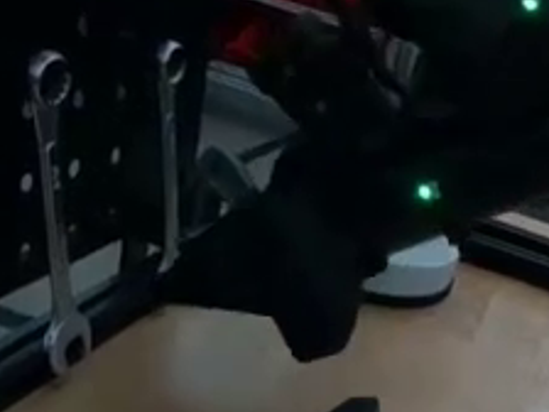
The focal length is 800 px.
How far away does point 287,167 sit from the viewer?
0.35m

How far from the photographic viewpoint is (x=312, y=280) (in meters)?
0.30

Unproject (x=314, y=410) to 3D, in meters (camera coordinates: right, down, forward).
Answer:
(0.020, 0.103, 0.397)

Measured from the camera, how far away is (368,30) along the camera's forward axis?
0.33 metres

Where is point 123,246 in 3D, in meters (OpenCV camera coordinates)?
(-0.078, 0.023, 0.450)

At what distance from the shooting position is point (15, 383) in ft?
1.20

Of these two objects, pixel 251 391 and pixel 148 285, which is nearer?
pixel 251 391

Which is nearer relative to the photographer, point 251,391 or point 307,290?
point 307,290

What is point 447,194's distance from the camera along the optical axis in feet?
1.10

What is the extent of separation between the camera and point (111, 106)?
406mm

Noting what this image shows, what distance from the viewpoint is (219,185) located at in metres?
0.56

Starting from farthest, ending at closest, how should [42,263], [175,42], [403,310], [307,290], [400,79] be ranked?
[403,310] > [175,42] > [42,263] > [400,79] > [307,290]

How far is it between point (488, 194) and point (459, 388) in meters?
0.15

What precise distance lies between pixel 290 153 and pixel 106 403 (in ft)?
0.46

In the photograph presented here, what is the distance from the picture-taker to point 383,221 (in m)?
0.34

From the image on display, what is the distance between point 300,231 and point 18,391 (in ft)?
0.49

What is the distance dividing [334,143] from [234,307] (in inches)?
3.39

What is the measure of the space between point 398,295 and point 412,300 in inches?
0.50

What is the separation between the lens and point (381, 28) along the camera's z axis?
30.9cm

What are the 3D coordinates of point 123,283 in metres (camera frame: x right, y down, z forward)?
(-0.077, 0.042, 0.444)

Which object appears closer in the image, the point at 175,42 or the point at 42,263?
the point at 42,263

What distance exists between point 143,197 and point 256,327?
95 mm

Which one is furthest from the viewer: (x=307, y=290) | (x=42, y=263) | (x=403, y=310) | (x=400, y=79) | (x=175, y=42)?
(x=403, y=310)
